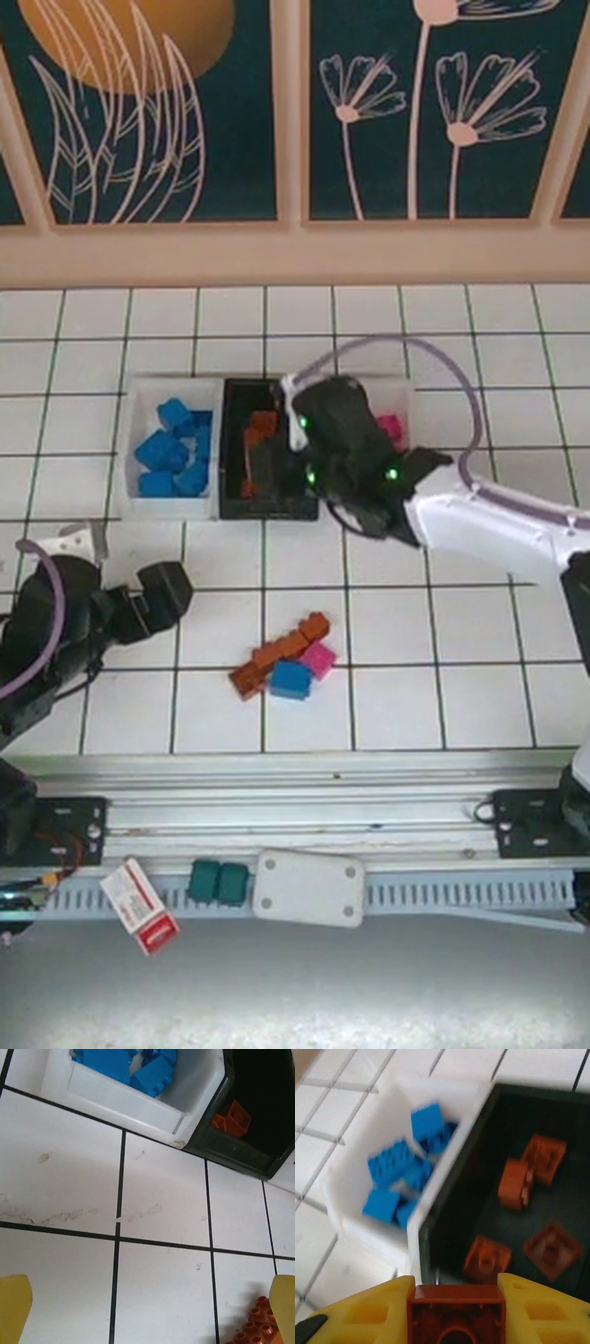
claw tip to the small orange-brown plastic brick at (456, 1310) distance	1.6 centimeters
